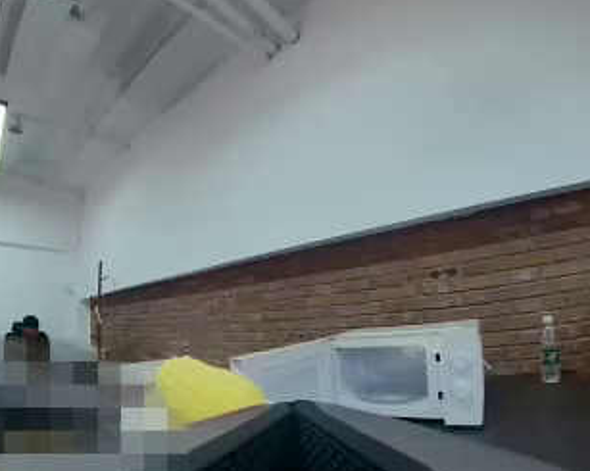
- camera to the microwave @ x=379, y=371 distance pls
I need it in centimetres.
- 80.9 centimetres.
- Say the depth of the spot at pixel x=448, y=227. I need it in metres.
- The spot at pixel x=448, y=227 sits about 1.160 metres away.
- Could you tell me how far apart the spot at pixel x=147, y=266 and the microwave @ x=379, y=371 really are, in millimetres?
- That's roughly 2254 millimetres.
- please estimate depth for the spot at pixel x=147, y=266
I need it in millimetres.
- Approximately 2411 millimetres.
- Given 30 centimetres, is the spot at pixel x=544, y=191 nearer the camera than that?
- nope
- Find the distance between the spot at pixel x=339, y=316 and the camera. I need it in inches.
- Maybe 55.2 inches.
